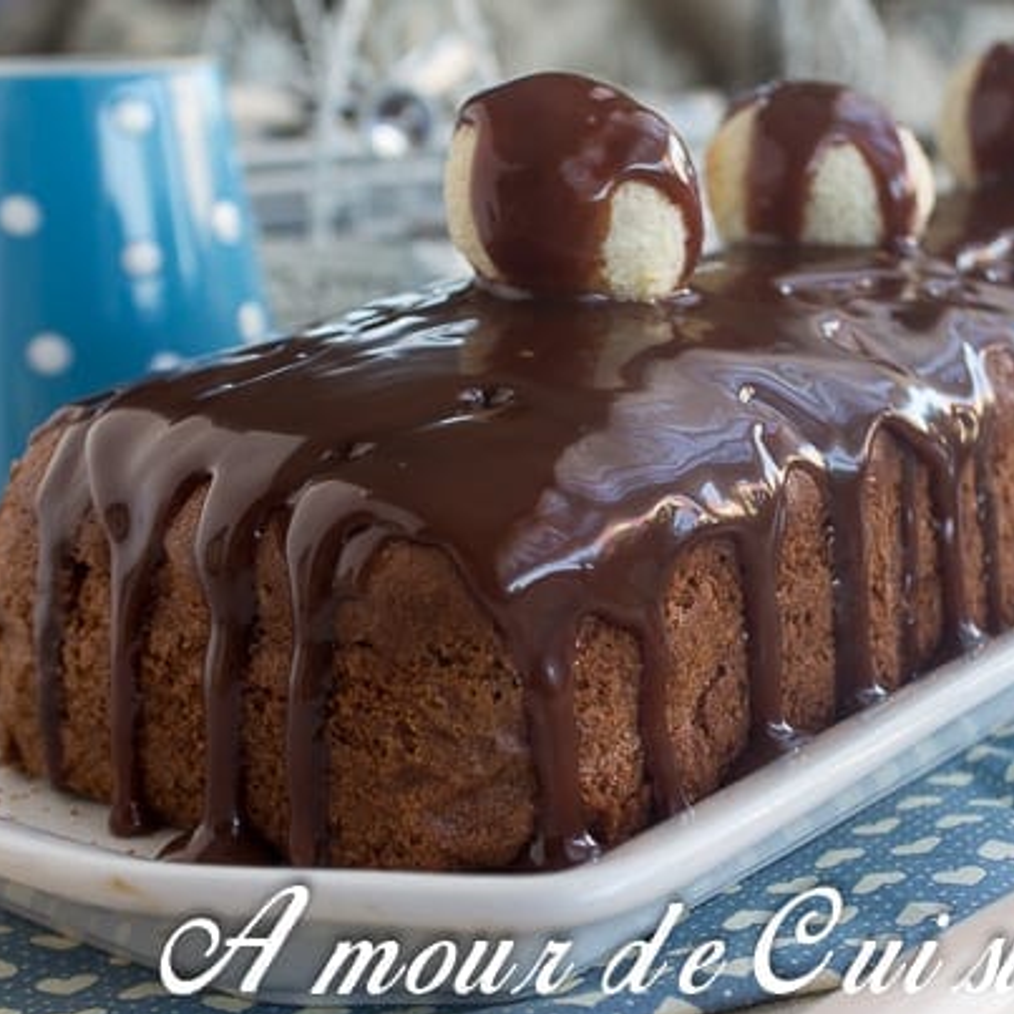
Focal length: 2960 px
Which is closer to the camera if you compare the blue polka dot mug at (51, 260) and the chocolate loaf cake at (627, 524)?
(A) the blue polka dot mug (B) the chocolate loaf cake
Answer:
(B)
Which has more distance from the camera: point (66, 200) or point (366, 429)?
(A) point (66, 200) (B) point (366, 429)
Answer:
(A)
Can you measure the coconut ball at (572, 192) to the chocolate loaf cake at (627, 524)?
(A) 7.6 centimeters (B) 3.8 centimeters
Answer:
(A)
